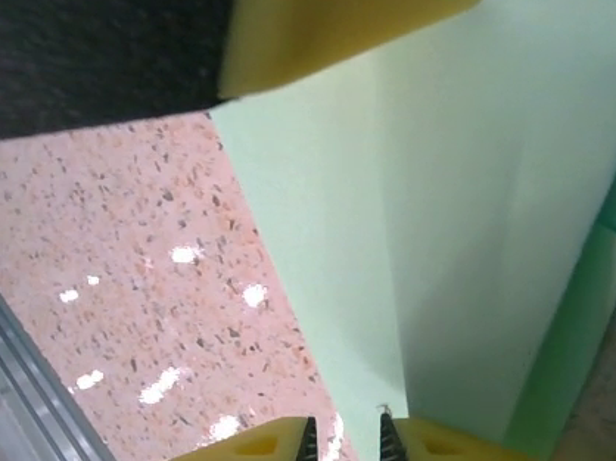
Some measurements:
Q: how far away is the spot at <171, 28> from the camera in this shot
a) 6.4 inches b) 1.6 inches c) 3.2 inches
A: b)
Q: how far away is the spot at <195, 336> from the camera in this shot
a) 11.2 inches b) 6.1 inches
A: b)
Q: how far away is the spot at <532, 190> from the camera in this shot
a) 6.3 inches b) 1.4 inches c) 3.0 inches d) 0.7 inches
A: c)
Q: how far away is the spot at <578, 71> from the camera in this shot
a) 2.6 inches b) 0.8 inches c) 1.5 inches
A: a)
